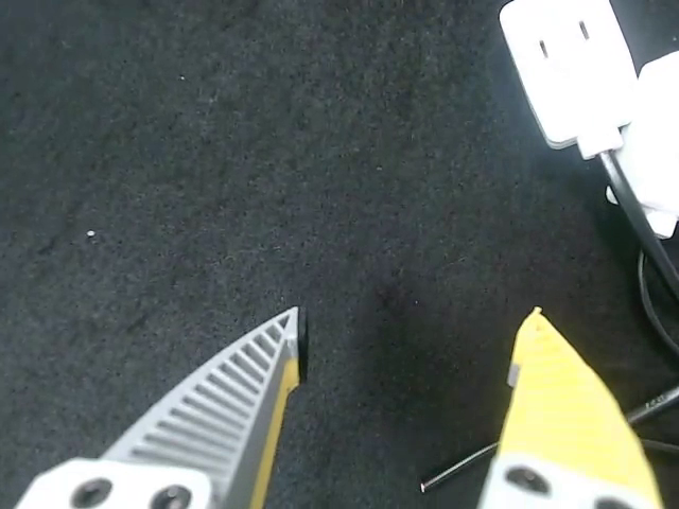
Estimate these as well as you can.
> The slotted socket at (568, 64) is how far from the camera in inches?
6
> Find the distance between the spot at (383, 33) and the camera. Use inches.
7
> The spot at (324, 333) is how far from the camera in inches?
6
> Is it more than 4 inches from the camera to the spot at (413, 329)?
Yes
